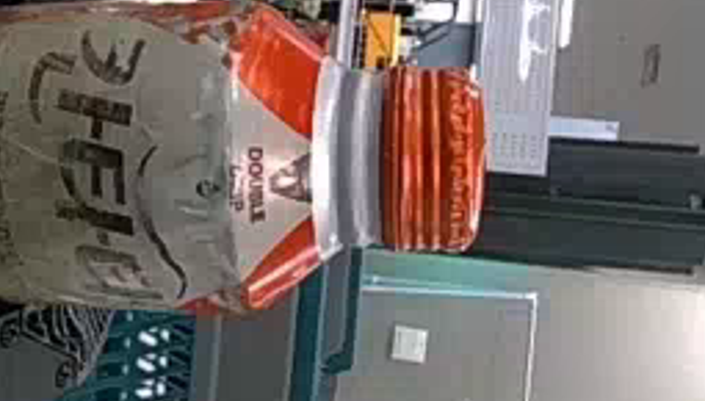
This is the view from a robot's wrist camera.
Does point <568, 302> or point <637, 17> sit farther from the camera? point <637, 17>
What is the distance between the camera and point <684, 200>? 1.52 metres
Verify: point <684, 363> has smaller depth from the camera than point <554, 239>. True or false? false
